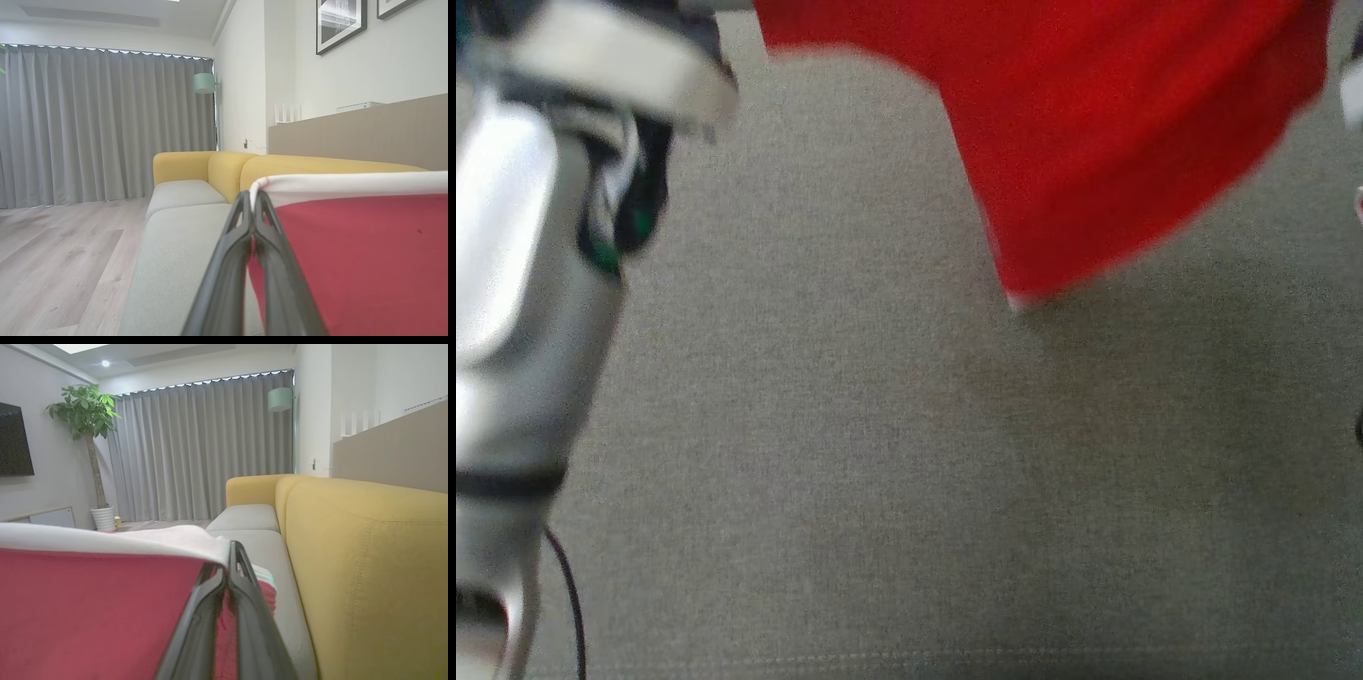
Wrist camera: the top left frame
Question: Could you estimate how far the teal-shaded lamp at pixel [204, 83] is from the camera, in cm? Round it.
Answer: 308

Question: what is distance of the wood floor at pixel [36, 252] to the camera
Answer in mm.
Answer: 1766

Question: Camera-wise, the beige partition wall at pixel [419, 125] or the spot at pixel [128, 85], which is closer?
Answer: beige partition wall at pixel [419, 125]

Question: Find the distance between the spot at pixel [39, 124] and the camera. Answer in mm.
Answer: 3204

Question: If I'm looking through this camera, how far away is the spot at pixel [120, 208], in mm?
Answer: 2950

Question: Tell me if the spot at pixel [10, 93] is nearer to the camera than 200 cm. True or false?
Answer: False

